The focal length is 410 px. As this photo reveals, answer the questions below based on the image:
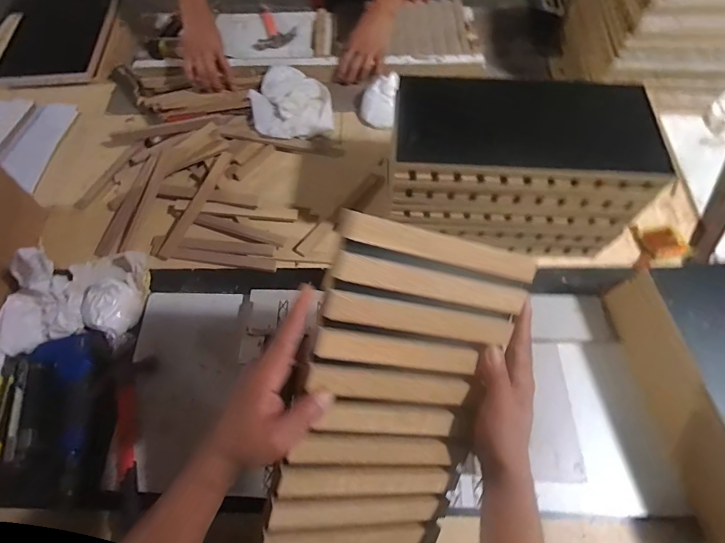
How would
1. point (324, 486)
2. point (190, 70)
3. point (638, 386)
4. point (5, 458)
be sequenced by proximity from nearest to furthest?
point (324, 486)
point (5, 458)
point (638, 386)
point (190, 70)

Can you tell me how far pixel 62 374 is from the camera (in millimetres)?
574

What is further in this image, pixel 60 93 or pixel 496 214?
pixel 60 93

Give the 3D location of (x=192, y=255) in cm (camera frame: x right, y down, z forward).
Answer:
(-30.6, -3.0, 71.1)

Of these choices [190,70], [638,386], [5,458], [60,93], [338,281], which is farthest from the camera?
[60,93]

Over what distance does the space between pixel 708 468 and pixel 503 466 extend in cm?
35.5

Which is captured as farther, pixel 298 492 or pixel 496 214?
pixel 496 214

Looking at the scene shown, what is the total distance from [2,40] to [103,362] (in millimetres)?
907

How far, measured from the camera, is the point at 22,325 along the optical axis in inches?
23.19

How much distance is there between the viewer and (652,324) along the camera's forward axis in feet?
1.974

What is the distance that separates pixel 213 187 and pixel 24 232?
1.046 feet

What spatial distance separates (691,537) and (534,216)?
46.4 centimetres

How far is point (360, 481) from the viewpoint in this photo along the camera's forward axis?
366 mm

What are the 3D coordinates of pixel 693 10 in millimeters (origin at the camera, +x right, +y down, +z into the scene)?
(528, -422, 717)

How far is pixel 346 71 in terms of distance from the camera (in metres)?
0.911

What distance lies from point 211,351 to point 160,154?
405 mm

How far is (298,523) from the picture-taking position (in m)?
0.347

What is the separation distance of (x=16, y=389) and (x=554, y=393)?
2.579 feet

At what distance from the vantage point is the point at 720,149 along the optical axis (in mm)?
874

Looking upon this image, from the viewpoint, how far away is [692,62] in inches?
31.73

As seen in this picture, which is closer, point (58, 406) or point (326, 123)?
point (58, 406)

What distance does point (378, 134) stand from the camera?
2.866 ft

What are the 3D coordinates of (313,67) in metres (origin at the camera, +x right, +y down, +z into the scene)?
(-0.113, -0.457, 0.911)
